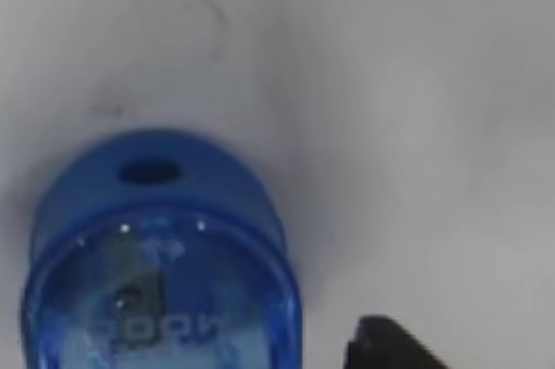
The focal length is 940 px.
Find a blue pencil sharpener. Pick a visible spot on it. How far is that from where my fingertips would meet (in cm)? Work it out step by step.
Where the fingertips would meet: at (136, 347), depth: about 12.1 cm
Blue pencil sharpener: at (163, 283), depth: about 11.3 cm
Ahead = object depth - fingertip depth = 11.3 - 12.1 = -0.8 cm
Right of the fingertips: about 0.3 cm
Down from the fingertips: about -0.9 cm
Straight-line distance = sqrt(ahead^2 + right^2 + down^2) = sqrt((-0.8)^2 + 0.3^2 + (-0.9)^2) = 1.2 cm
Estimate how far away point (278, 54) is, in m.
0.120
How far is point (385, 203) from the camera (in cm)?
13.1
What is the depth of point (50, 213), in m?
0.118
